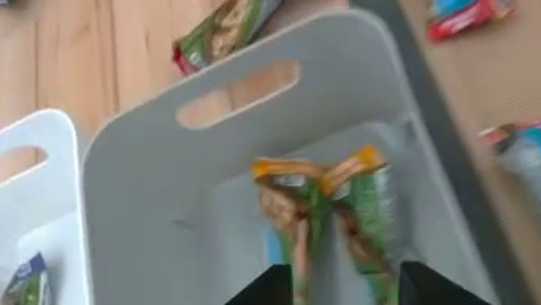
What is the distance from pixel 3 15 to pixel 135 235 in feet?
0.960

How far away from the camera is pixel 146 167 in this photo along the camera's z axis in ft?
0.784

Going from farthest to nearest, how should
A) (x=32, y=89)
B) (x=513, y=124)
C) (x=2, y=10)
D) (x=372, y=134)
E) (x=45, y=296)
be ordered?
(x=2, y=10), (x=32, y=89), (x=45, y=296), (x=372, y=134), (x=513, y=124)

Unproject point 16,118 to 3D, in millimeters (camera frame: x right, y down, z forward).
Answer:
(-181, -23, 381)

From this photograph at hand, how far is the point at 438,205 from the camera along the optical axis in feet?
0.730

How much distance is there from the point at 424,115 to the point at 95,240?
0.162m

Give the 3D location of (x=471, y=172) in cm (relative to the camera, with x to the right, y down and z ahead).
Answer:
(9.3, 0.9, 23.2)

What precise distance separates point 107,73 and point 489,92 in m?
0.245

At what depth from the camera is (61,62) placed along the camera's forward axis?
383 millimetres

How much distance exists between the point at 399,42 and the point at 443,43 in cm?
2.3

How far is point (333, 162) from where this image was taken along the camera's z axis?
252 millimetres

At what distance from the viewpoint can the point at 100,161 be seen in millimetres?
223

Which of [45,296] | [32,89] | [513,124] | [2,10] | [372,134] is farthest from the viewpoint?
[2,10]

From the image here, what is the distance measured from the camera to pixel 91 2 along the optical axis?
394 mm

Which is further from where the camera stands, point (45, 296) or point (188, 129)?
point (45, 296)

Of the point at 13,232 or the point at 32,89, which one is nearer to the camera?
the point at 13,232

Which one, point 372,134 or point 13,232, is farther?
point 13,232

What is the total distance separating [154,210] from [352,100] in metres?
0.107

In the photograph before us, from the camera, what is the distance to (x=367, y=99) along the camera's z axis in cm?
23.1

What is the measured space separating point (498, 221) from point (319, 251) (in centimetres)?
8.3

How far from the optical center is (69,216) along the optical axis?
0.307m

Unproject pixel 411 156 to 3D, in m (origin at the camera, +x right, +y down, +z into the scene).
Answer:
(0.066, 0.002, 0.238)

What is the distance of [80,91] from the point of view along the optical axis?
1.192 ft
